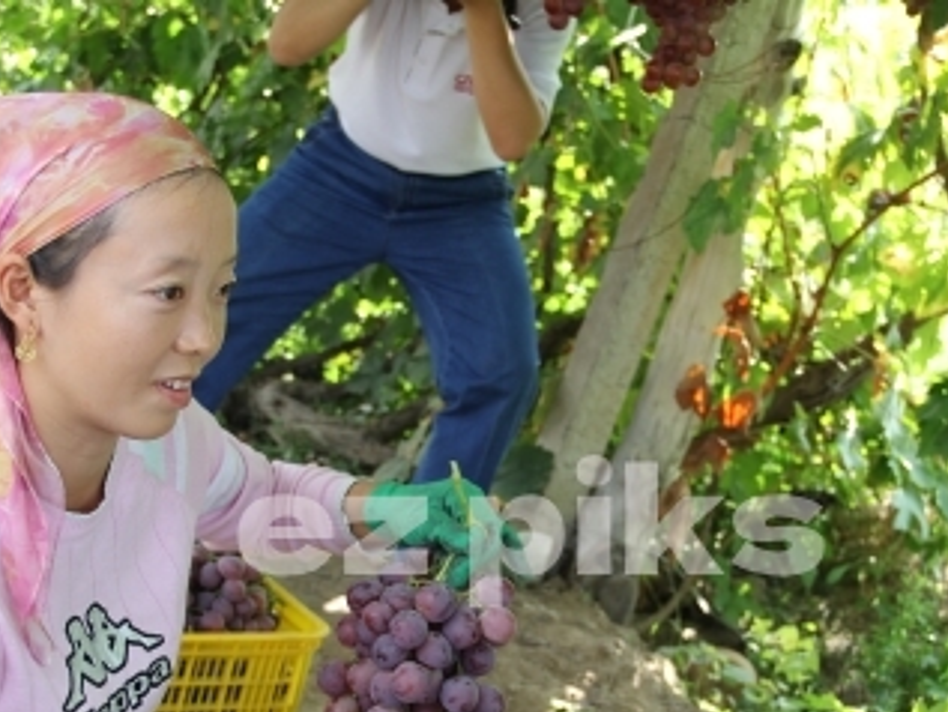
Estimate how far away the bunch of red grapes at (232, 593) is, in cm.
327.1
